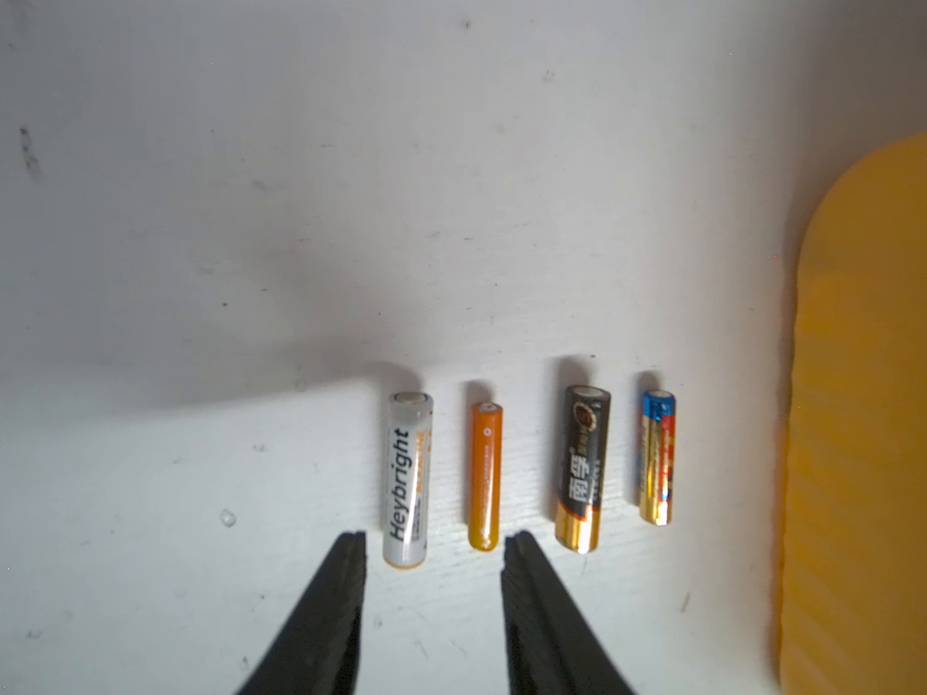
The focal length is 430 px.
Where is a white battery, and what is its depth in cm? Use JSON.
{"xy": [407, 453], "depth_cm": 12.4}
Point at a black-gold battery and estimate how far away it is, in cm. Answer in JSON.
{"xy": [584, 422], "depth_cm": 13.2}
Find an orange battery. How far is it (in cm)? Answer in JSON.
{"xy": [488, 412], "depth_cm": 13.2}
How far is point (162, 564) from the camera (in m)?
0.130
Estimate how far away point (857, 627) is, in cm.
13.5
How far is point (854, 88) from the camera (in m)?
0.144
